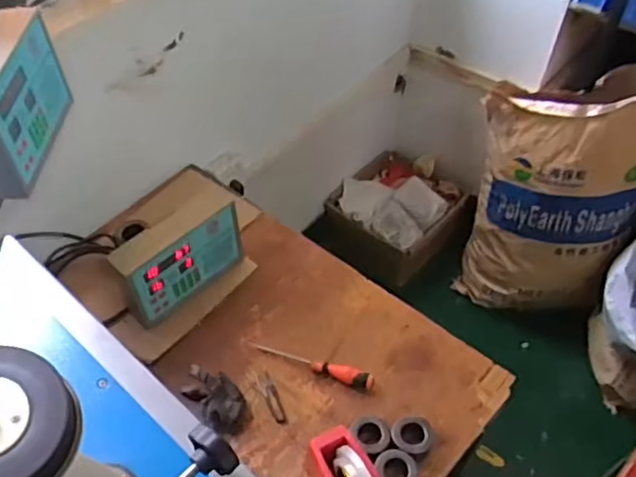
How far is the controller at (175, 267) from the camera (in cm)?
106.9
